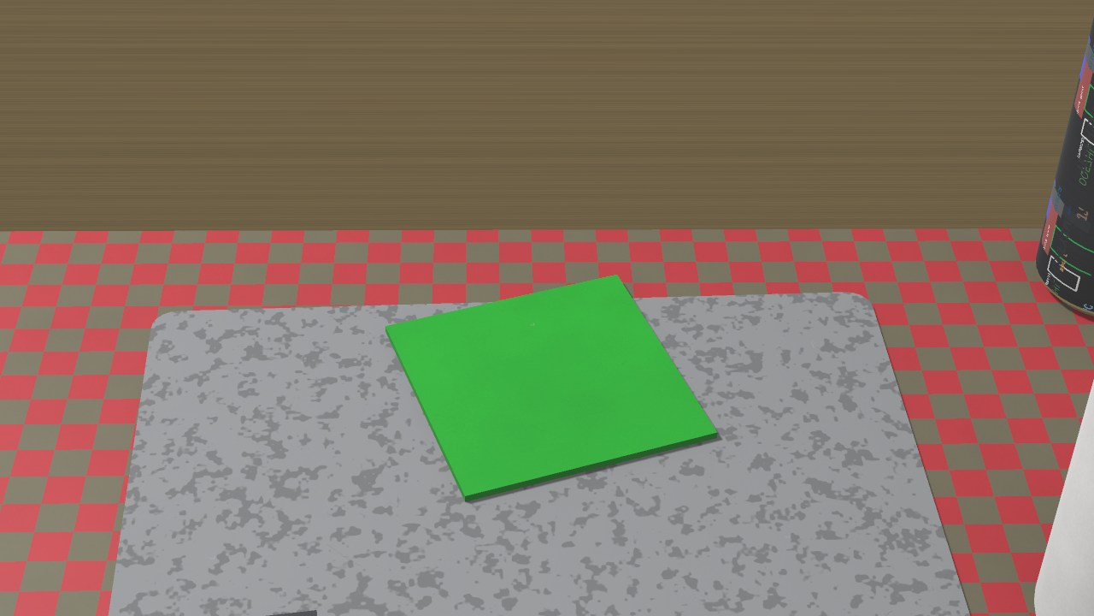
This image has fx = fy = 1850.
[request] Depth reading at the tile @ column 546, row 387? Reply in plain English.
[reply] 632 mm, roughly.
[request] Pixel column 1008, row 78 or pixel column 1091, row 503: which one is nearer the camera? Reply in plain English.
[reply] Pixel column 1091, row 503 sits closer.
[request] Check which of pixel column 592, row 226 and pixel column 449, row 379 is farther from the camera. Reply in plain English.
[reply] Pixel column 592, row 226.
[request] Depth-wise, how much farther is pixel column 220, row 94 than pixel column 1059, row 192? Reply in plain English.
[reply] 429 mm behind.
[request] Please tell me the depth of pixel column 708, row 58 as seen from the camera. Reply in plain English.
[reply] About 1082 mm from the camera.
